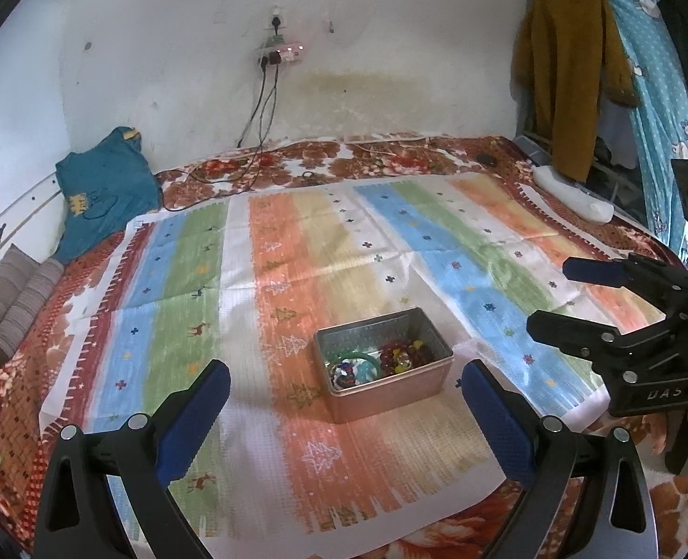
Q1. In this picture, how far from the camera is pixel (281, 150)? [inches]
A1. around 40.0 in

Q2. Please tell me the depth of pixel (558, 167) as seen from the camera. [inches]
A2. around 34.5 in

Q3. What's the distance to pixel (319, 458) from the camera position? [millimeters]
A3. around 260 mm

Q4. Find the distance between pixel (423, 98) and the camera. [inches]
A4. around 40.5 in

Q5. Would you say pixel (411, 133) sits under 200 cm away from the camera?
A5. yes

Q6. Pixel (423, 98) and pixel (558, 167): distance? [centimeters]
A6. around 64.3 cm

